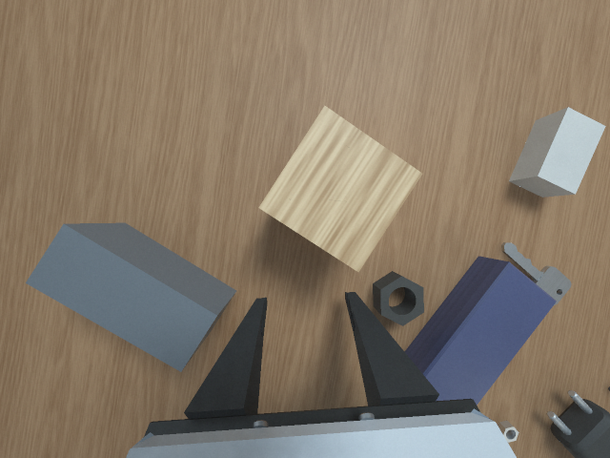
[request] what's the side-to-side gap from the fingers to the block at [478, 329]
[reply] It comes to 9.4 cm to the right.
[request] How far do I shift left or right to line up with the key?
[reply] 15.3 cm to the right, more or less.
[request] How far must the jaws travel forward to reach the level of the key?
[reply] The key is 1.1 cm ahead.
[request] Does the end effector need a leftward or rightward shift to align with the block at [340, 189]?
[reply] Going by the photo, right.
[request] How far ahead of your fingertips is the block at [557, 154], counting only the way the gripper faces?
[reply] Approx. 3.6 cm.
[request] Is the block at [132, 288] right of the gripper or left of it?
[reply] left
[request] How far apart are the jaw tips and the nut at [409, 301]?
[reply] My estimate: 6.4 cm.
